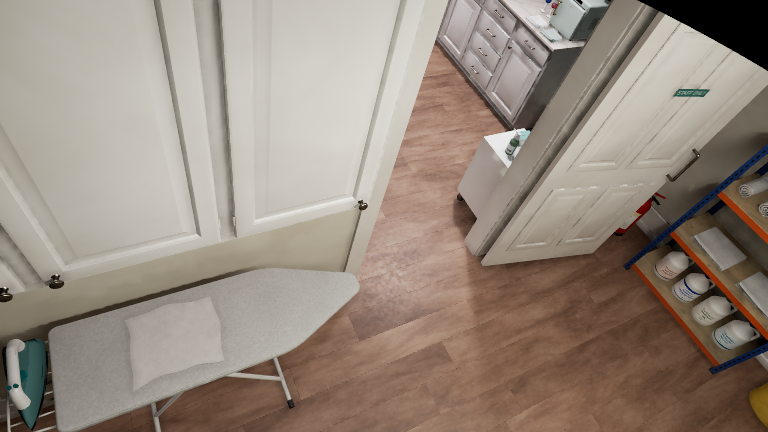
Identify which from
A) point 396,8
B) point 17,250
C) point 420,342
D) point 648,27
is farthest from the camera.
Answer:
point 420,342

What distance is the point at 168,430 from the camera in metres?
2.270

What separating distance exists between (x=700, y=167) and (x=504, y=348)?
198.4cm

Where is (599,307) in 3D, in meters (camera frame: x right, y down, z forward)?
(1.524, 0.647, 3.273)

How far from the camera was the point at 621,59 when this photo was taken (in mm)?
2073

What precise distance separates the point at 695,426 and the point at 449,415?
1602 mm

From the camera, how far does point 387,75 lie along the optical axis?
3.464ft

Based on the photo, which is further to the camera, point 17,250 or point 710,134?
point 710,134

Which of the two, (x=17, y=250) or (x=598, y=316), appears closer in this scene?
(x=17, y=250)

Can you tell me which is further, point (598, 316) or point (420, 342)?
point (598, 316)

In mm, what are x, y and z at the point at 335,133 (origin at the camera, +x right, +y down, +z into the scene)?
(-119, -202, 1133)

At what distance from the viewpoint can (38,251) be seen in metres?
1.007

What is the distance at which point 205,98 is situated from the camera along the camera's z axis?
0.913 meters

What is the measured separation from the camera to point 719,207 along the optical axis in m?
3.265

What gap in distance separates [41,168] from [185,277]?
1159 mm

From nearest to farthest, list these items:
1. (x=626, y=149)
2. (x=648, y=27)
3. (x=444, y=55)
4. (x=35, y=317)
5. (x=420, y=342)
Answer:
1. (x=35, y=317)
2. (x=648, y=27)
3. (x=626, y=149)
4. (x=420, y=342)
5. (x=444, y=55)

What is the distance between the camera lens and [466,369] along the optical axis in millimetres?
2785

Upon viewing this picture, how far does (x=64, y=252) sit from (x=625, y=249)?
3.725m

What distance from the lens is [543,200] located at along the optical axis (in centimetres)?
272.0

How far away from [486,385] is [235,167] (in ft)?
7.323

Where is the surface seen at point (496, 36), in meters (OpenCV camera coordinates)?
(0.987, -1.575, 4.062)

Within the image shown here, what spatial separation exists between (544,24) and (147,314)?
3493 mm

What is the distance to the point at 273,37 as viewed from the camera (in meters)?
0.852
